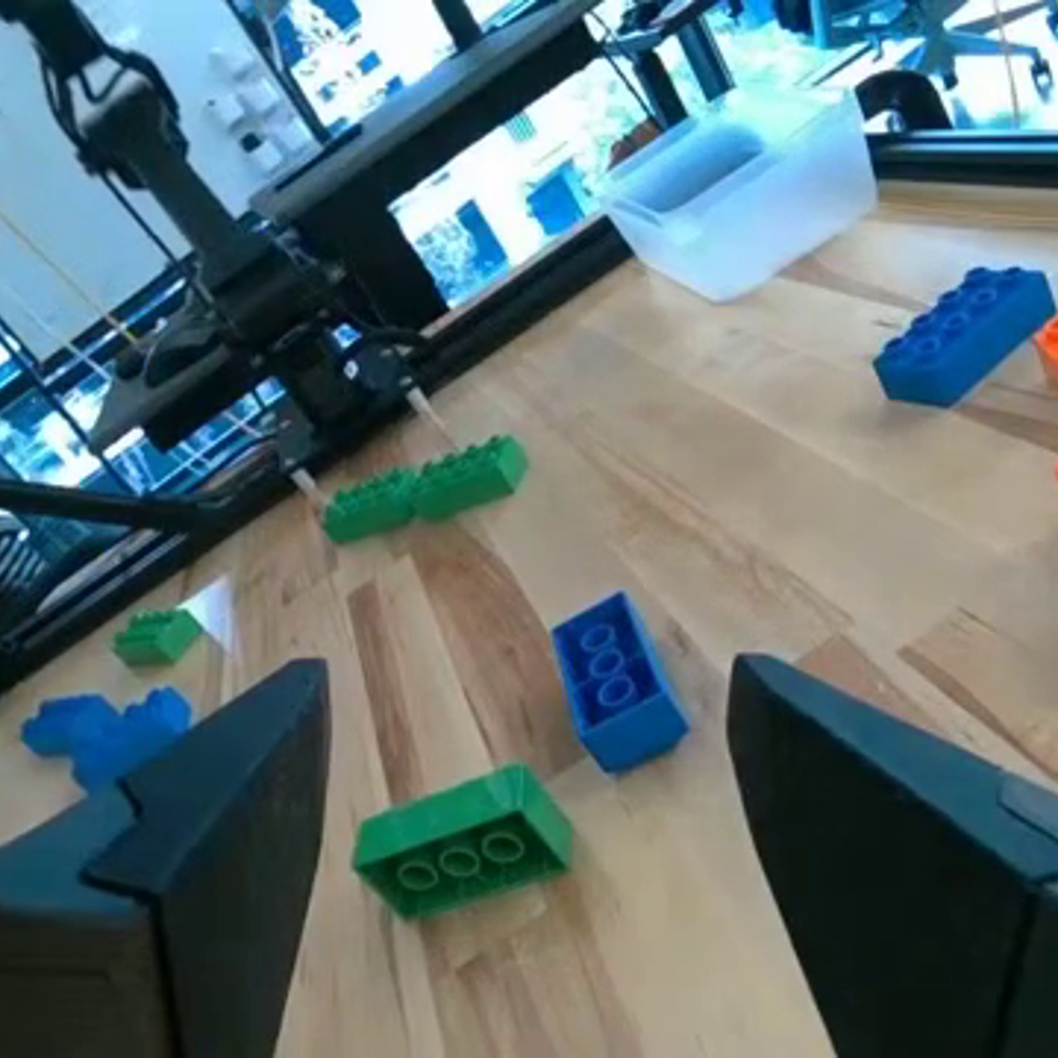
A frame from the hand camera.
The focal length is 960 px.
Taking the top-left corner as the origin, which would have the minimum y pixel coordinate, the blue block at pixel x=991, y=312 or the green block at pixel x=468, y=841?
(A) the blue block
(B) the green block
A
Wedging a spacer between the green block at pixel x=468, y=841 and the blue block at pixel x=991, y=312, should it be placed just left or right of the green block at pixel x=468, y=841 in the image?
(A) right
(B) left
A
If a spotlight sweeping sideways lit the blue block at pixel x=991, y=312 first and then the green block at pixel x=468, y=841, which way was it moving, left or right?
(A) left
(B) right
A
